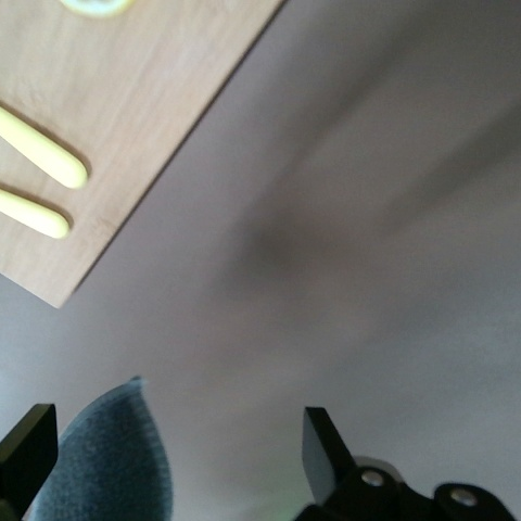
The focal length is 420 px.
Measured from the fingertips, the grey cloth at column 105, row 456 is 4 cm away.
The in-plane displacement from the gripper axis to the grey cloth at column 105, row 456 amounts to 3 cm to the left and 2 cm down.
